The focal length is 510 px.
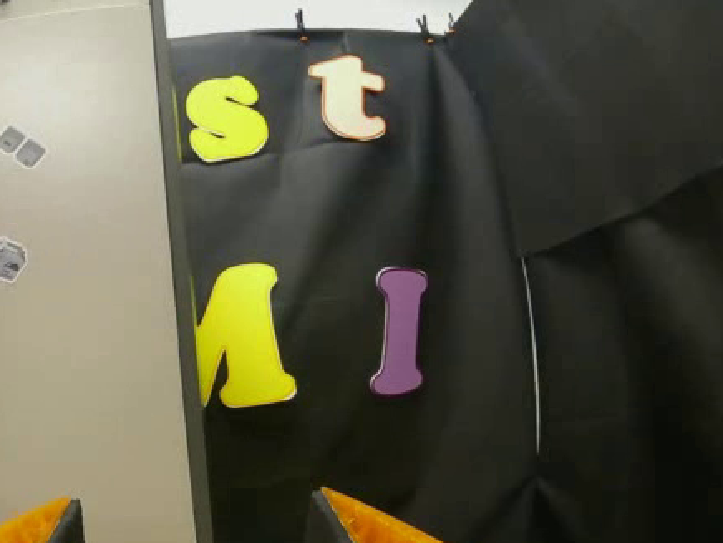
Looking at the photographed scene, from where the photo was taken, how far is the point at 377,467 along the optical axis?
94.3 centimetres

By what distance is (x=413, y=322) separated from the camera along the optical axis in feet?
3.31

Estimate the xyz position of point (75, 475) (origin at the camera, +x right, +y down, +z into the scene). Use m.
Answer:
(-0.234, 0.199, 0.344)

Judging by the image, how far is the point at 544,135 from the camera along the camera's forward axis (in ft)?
3.15

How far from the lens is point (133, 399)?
1.243 feet

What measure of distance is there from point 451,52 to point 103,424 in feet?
4.04

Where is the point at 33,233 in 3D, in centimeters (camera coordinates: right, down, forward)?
(-28.3, -4.6, 37.5)

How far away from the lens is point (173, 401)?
391mm

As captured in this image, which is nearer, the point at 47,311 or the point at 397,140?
the point at 47,311

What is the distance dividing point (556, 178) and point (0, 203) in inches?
37.90

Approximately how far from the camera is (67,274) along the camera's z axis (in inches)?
14.94

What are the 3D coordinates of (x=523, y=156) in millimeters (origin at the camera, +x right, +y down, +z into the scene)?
(385, -288, 1037)

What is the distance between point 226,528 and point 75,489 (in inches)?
23.55

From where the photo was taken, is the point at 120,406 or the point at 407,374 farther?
the point at 407,374

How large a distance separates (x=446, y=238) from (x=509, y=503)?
687 millimetres

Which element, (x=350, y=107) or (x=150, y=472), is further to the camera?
(x=350, y=107)

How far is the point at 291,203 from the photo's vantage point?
98.1cm

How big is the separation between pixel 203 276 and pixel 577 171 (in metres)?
0.79

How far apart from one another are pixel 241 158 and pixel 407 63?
52.5cm

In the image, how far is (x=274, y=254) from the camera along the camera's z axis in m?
0.95

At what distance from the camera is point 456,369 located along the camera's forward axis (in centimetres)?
102.0
